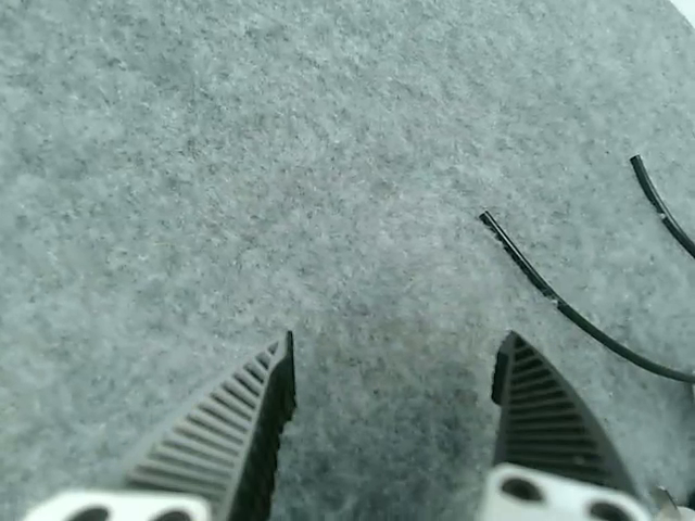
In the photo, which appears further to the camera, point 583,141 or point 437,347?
point 583,141

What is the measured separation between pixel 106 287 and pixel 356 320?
83 millimetres

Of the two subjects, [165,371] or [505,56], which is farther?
[505,56]

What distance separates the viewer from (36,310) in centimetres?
14.0

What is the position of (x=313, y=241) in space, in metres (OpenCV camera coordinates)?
(-0.012, -0.007, 0.181)

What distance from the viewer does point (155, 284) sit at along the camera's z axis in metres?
0.155

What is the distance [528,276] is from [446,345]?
0.053 metres

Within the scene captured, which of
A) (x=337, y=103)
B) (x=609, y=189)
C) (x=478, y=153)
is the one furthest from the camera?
(x=609, y=189)

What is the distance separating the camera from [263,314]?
165 millimetres

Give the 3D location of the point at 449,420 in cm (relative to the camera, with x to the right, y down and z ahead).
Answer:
(3.8, 5.8, 17.9)

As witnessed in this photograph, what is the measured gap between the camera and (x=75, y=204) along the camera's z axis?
154 mm

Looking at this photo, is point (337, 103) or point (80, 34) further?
point (337, 103)

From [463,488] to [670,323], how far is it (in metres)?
0.145

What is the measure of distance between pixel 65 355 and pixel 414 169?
14.5 centimetres

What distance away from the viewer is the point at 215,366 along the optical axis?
0.506 ft

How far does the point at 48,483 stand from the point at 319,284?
9.8cm

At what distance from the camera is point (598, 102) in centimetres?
27.8

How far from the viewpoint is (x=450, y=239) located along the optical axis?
204mm

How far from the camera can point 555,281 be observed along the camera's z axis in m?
0.221

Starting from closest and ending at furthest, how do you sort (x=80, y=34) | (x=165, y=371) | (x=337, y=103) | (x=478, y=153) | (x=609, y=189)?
(x=165, y=371) < (x=80, y=34) < (x=337, y=103) < (x=478, y=153) < (x=609, y=189)

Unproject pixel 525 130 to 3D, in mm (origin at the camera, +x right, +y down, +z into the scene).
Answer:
(90, -65, 246)

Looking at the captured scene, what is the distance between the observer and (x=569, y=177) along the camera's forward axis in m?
0.248

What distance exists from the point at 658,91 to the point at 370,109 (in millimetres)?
213
